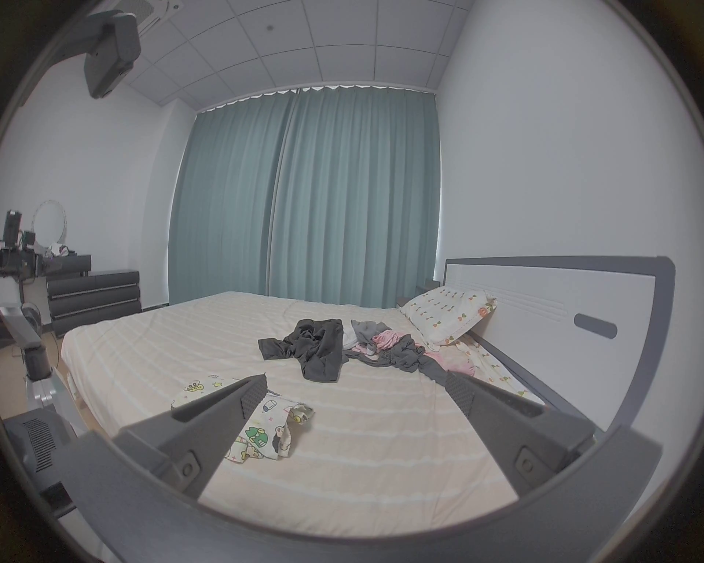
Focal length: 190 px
Give me the depth of the point at (x=360, y=156). Answer in m.

roughly 1.71 m

Report the point-to-point distance between the point at (x=307, y=181) and the point at (x=373, y=294). Answer in m.

roughly 1.32 m

Tell me how far into the scene the point at (x=373, y=294) sits, measured from the camera. Answer in m.

roughly 1.87 m

Identify whichever of the point at (x=212, y=170) and the point at (x=394, y=377) lies farther from the camera.

the point at (x=212, y=170)

How far from the camera would you say the point at (x=181, y=297) is? Answer in m.

roughly 2.03 m

Can you tell if the point at (x=292, y=270) is more than 2.5 m away from the camera?

no

